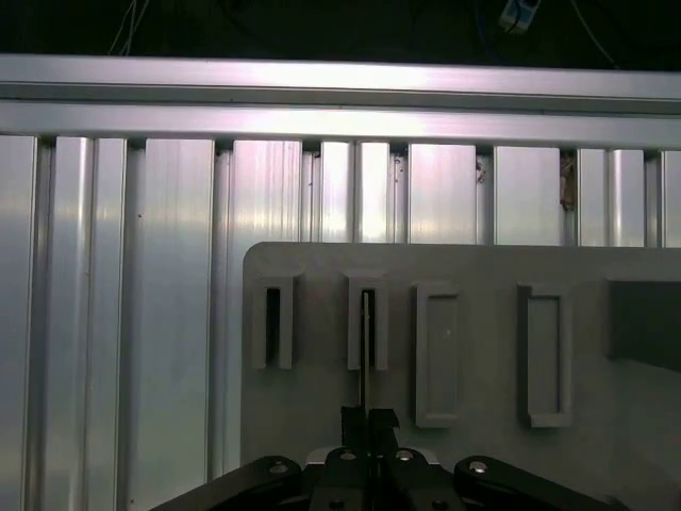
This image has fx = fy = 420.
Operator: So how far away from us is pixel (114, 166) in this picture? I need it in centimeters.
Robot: approx. 19.0 centimeters
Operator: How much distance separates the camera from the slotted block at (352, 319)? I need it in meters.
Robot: approx. 0.168 meters
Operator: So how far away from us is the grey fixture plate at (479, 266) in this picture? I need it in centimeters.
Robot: approx. 18.4 centimeters
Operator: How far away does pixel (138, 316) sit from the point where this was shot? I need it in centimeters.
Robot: approx. 18.8 centimeters
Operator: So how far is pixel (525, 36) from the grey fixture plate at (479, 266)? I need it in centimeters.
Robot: approx. 111.5 centimeters
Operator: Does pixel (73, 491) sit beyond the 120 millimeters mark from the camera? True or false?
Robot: true
